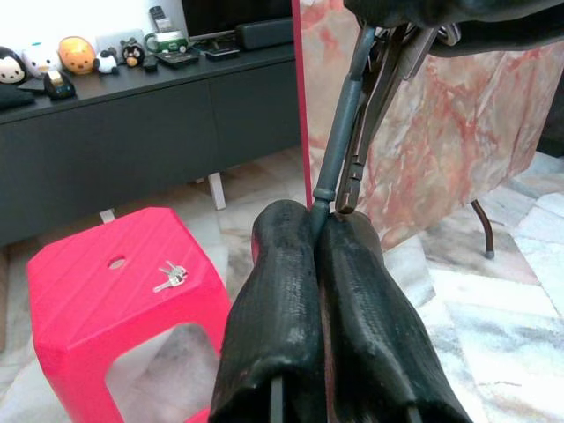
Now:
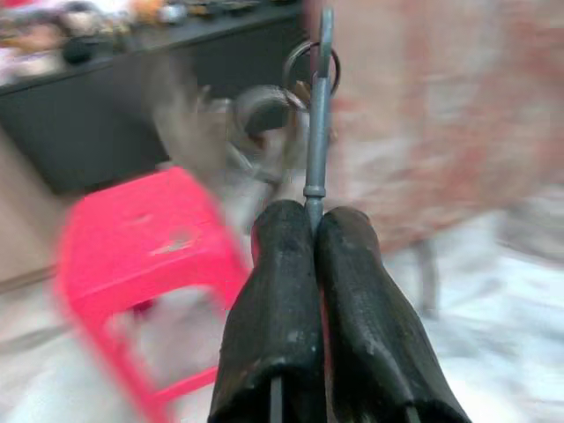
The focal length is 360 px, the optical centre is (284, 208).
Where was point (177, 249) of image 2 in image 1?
[165, 289]
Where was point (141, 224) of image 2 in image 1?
[115, 269]
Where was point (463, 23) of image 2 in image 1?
hidden
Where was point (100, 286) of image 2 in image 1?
[82, 341]
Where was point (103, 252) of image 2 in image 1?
[78, 304]
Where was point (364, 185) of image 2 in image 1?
hidden
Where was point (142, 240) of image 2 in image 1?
[121, 285]
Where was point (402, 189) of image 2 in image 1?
hidden
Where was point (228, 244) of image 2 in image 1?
[216, 277]
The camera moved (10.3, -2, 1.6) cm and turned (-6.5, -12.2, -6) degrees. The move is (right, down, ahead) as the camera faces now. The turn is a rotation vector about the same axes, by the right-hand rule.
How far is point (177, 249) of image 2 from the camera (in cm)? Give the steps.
Match in image 1: (165, 289)
Lens distortion: small
Corrected for the turn = (165, 289) rotated by (6.5, 12.2, 6) degrees = (242, 236)
Shift in x = 242 - 177 = 65 px
Pixels from centre = 242 - 284 = -42 px
Depth = (focal length · move right - pixels from centre · move ahead) / shift = (360 · 10.3 - (-42) · 1.6) / 65 = (3708 - (-67.2)) / 65 = 3775.2 / 65 = 58.1 cm
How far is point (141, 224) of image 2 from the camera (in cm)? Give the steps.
Match in image 1: (115, 269)
Lens distortion: small
Corrected for the turn = (115, 269) rotated by (6.5, 12.2, 6) degrees = (199, 212)
Shift in x = 199 - 141 = 58 px
Pixels from centre = 199 - 284 = -85 px
Depth = (focal length · move right - pixels from centre · move ahead) / shift = (360 · 10.3 - (-85) · 1.6) / 58 = (3708 - (-136)) / 58 = 3844 / 58 = 66.3 cm
